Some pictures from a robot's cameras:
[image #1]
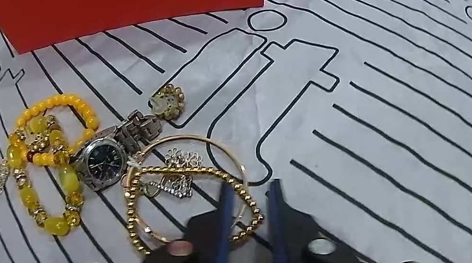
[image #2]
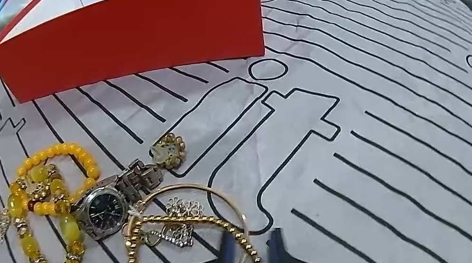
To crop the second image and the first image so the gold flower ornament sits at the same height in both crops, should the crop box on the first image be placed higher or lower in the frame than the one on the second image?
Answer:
Higher
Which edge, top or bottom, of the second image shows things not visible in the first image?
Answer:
Top
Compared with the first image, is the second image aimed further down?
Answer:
No
